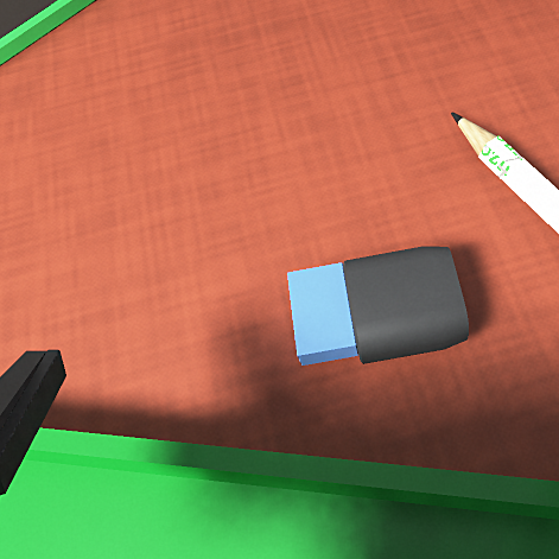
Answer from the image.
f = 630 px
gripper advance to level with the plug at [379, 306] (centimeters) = 3
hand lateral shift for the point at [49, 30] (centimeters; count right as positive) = -10
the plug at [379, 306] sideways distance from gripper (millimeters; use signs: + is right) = 14
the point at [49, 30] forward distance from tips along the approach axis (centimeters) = 15
